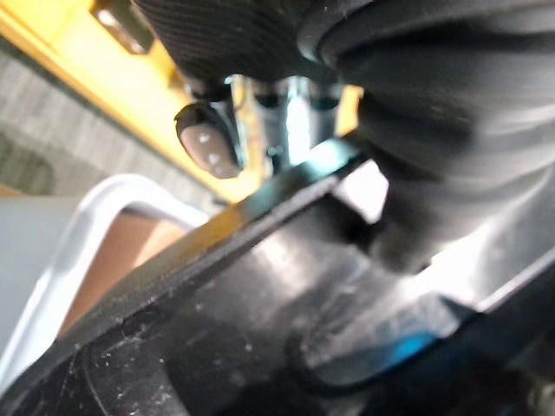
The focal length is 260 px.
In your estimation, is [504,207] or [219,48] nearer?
[504,207]

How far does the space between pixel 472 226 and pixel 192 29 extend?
0.103m

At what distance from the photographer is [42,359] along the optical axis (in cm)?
7.5

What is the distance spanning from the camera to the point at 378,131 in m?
0.068

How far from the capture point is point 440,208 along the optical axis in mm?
72

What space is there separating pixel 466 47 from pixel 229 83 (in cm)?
9.1

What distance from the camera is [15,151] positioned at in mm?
566

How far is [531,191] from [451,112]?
3.3 cm

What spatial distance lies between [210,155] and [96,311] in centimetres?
8.4

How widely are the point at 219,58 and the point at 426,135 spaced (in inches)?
2.96

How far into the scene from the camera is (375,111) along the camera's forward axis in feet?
0.219

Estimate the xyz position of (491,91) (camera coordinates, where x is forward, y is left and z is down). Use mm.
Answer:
(47, -37, -22)

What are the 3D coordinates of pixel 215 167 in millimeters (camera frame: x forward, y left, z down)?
(140, 37, -26)

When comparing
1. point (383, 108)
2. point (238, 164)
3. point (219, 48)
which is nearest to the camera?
point (383, 108)

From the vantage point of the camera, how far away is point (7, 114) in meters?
0.539

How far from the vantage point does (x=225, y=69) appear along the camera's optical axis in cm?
9.9

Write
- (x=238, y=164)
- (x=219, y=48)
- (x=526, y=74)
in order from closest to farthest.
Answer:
(x=526, y=74)
(x=219, y=48)
(x=238, y=164)

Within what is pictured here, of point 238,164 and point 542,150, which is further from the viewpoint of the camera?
point 238,164

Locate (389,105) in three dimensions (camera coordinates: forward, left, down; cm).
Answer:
(6.3, -2.5, -2.7)

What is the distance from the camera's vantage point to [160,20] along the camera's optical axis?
3.21 inches

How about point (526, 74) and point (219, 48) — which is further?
point (219, 48)

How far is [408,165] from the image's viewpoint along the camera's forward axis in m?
0.069
